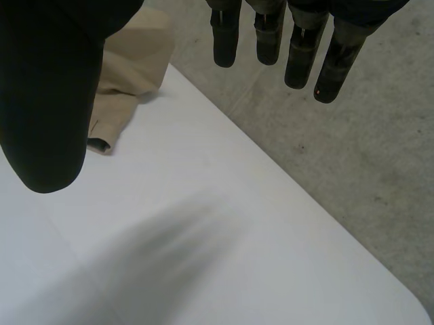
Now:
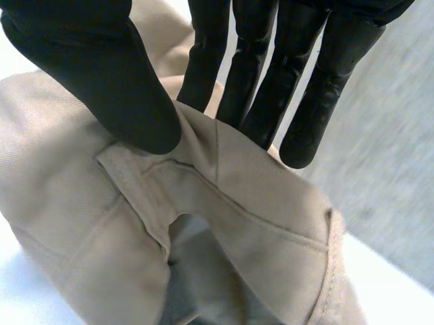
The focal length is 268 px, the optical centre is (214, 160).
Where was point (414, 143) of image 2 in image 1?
[356, 82]
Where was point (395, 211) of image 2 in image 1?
[326, 149]
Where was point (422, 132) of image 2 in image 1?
[366, 72]
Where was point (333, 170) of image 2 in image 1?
[277, 103]
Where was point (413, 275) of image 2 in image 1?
[328, 208]
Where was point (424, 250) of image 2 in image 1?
[342, 186]
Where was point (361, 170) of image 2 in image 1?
[303, 107]
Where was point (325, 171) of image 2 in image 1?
[269, 104]
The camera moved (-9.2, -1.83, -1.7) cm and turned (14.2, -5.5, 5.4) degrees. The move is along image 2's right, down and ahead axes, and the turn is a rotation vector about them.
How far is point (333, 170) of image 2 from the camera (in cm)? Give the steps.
Same point in image 1: (277, 103)
Lens distortion: small
Without the rotation = (277, 103) rotated by (-14.2, 5.5, -5.4) degrees = (300, 163)
Shift in x = 300 - 333 = -33 px
Pixels from centre = 300 - 214 = 86 px
Depth = (focal length · move right - pixels from centre · move ahead) / shift = (268 · (-9.2) - 86 · (-1.7)) / (-33) = (-2465.6 - (-146.2)) / (-33) = -2319.4 / (-33) = 70.3 cm
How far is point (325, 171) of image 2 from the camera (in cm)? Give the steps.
Same point in image 1: (269, 104)
Lens distortion: small
Without the rotation = (269, 104) rotated by (-14.2, 5.5, -5.4) degrees = (292, 165)
Shift in x = 292 - 325 = -33 px
Pixels from centre = 292 - 214 = 78 px
Depth = (focal length · move right - pixels from centre · move ahead) / shift = (268 · (-9.2) - 78 · (-1.7)) / (-33) = (-2465.6 - (-132.6)) / (-33) = -2333 / (-33) = 70.7 cm
